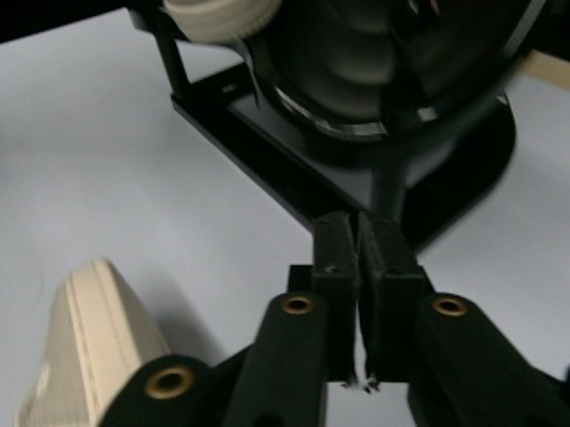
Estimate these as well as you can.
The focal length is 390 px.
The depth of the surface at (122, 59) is 44.2 centimeters.
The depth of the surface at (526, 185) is 25.8 centimeters.
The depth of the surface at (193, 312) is 22.6 centimeters.
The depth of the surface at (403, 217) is 24.1 centimeters.
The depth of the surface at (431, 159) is 27.4 centimeters.
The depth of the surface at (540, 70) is 34.6 centimeters.
